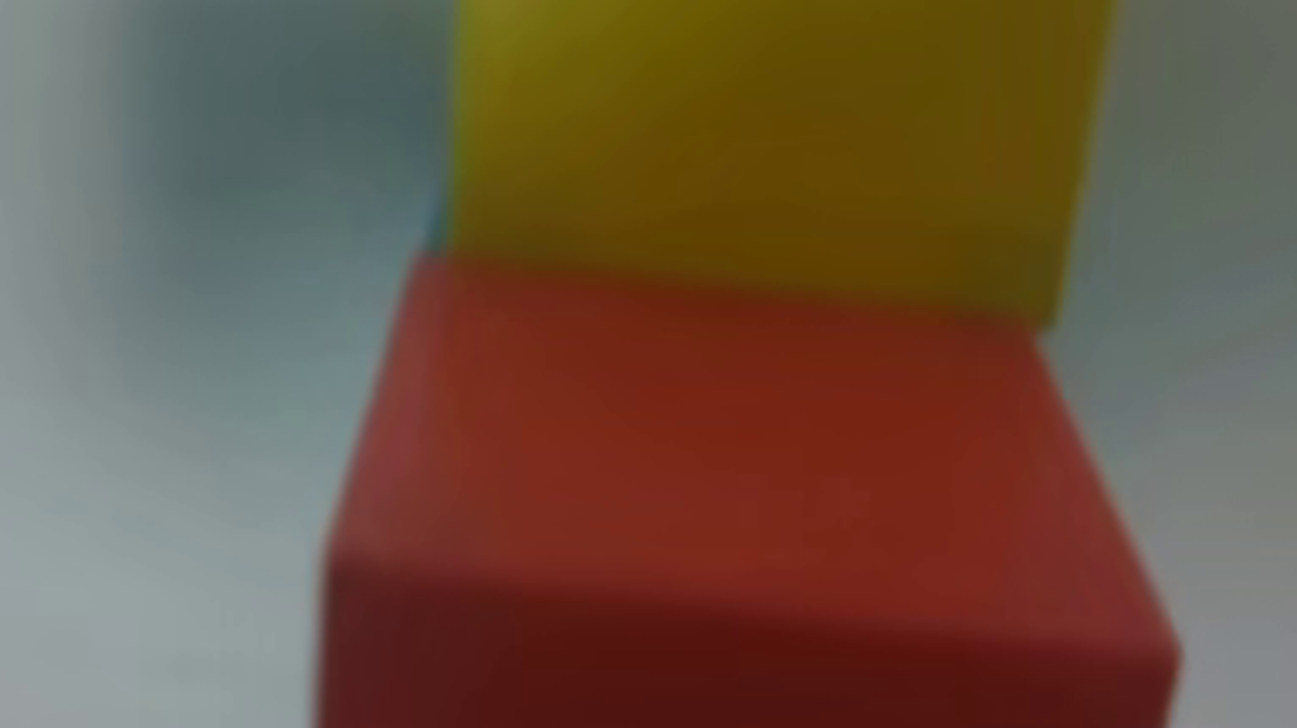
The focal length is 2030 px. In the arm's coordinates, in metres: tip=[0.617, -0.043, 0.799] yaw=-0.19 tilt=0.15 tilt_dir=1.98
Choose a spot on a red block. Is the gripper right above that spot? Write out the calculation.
Red block: pixel (743, 617)
Spot straight below the gripper: (594, 664)
Error right in the image ≈ 0.008 m
Error up in the image ≈ 0.013 m
Image right, in the arm's axes = (cos(yaw), sin(yaw)) = (cos(-0.19), sin(-0.19)) = (0.982, -0.189)
Image up, in the arm's axes = (-sin(yaw), cos(yaw)) = (0.189, 0.982)
Move = error right × image right + error up × image up = 0.008 × (0.982, -0.189) + 0.013 × (0.189, 0.982) = (0.010, 0.011) m
New position = tip + move = (0.617, -0.043) + (0.010, 0.011) = (0.627, -0.032) m
Length of the move = √(0.010² + 0.011²) = 0.015 m
Lined up (within 0.02 m)? 0.015 < 0.02, so yes
